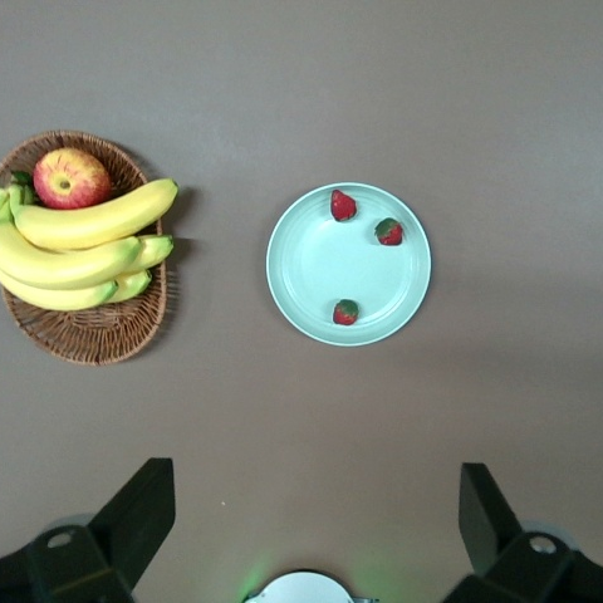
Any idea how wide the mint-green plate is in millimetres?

~199 millimetres

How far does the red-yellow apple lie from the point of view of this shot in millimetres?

~523 millimetres

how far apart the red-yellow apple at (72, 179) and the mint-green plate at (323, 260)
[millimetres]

~293 millimetres

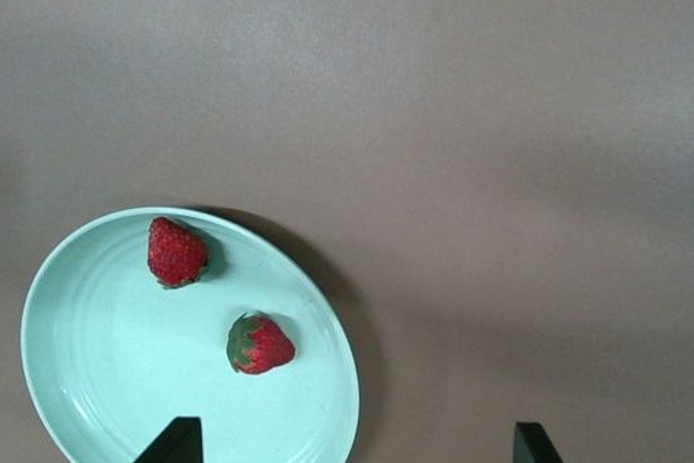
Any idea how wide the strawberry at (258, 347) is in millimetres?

~32 millimetres

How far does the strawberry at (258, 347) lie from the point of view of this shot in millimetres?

~275 millimetres

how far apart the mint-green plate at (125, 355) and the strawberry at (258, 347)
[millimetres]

~105 millimetres

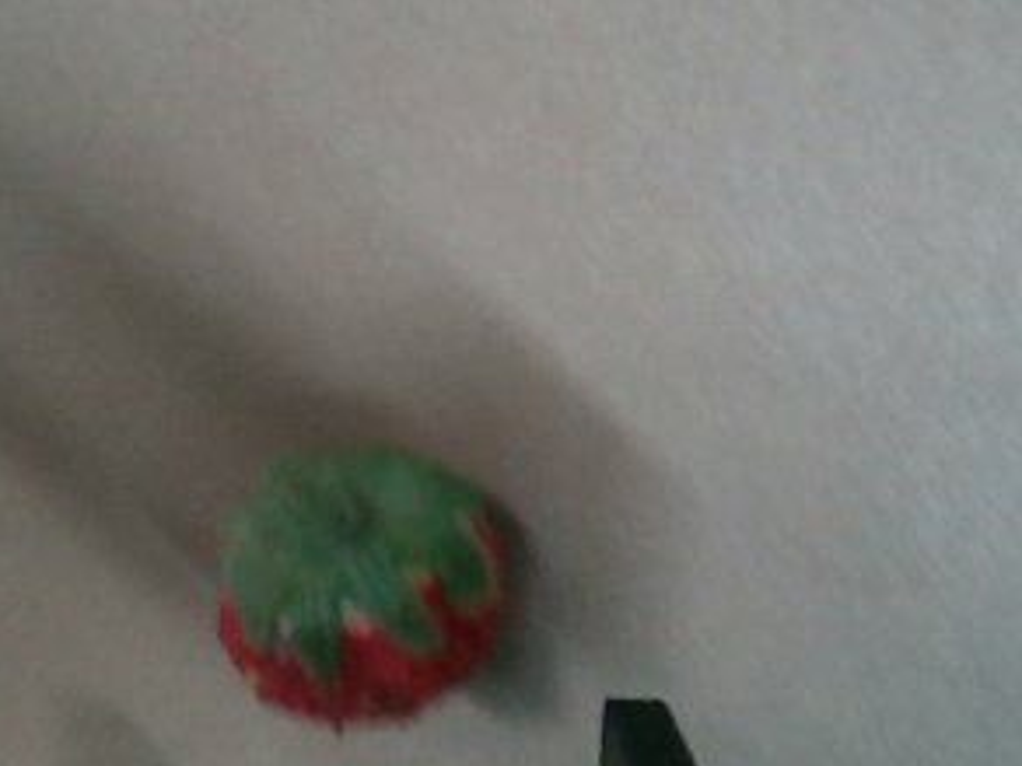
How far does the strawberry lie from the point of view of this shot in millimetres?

~153 millimetres

